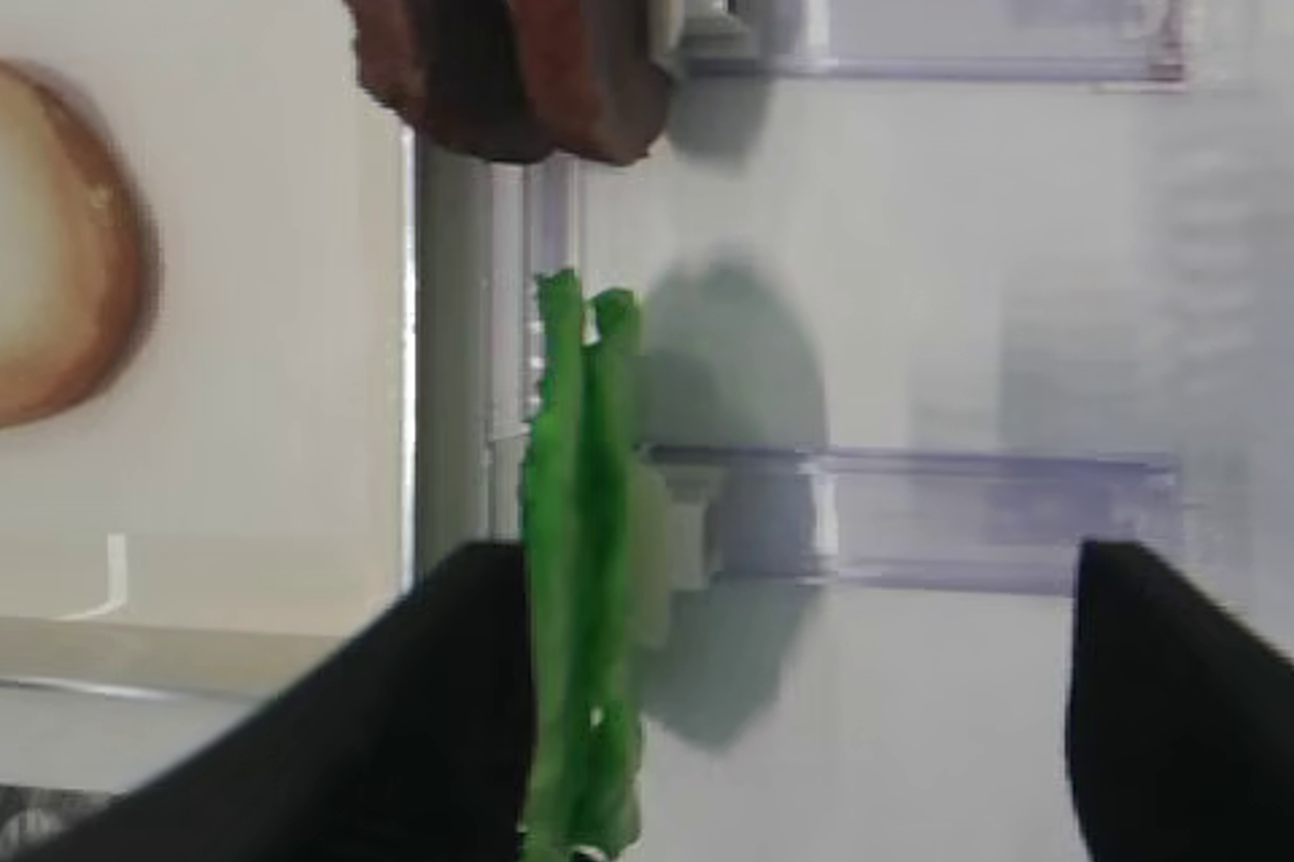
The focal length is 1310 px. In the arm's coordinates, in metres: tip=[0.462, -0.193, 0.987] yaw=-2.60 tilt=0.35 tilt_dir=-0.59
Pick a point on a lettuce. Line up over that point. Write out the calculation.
Lettuce: pixel (580, 558)
Going straight down, the gripper lands at: (920, 406)
Error right in the image ≈ -0.056 m
Error up in the image ≈ -0.019 m
Image right, in the arm's axes = (cos(yaw), sin(yaw)) = (cos(-2.60), sin(-2.60)) = (-0.857, -0.516)
Image up, in the arm's axes = (-sin(yaw), cos(yaw)) = (0.516, -0.857)
Move = error right · image right + error up · image up = -0.056 · (-0.857, -0.516) + (-0.019) · (0.516, -0.857) = (0.038, 0.045) m
New position = tip + move = (0.462, -0.193) + (0.038, 0.045) = (0.500, -0.148) m
Distance to move = √(0.038² + 0.045²) = 0.059 m
Already lined up (within 0.02 m)? 0.059 ≥ 0.02, so no
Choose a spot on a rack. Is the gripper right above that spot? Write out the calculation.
Rack: pixel (917, 515)
Going straight down, the gripper lands at: (920, 406)
Error right in the image ≈ 0.000 m
Error up in the image ≈ -0.028 m
Image right, in the arm's axes = (cos(yaw), sin(yaw)) = (cos(-2.60), sin(-2.60)) = (-0.857, -0.516)
Image up, in the arm's axes = (-sin(yaw), cos(yaw)) = (0.516, -0.857)
Move = error right · image right + error up · image up = 0.000 · (-0.857, -0.516) + (-0.028) · (0.516, -0.857) = (-0.014, 0.024) m
New position = tip + move = (0.462, -0.193) + (-0.014, 0.024) = (0.448, -0.169) m
Distance to move = √((-0.014)² + 0.024²) = 0.028 m
Lined up (within 0.02 m)? 0.028 ≥ 0.02, so no
